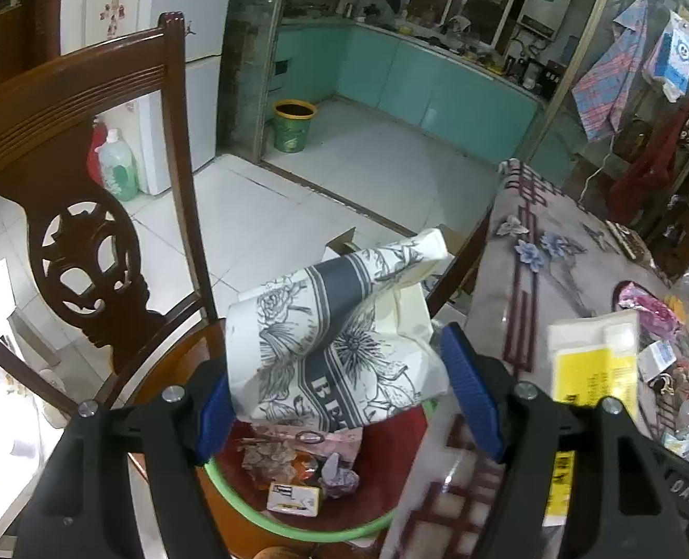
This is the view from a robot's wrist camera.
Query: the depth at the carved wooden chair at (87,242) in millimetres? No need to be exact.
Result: 293 millimetres
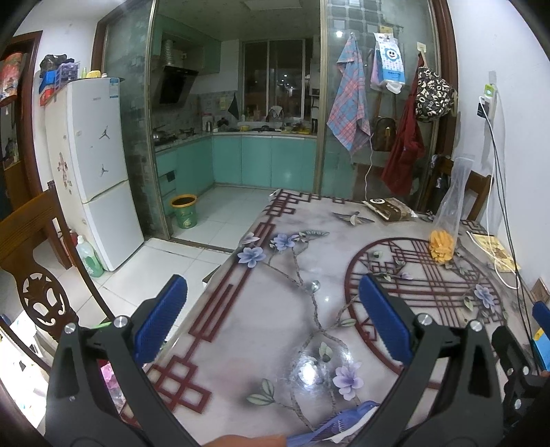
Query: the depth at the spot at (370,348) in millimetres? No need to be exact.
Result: 242 millimetres
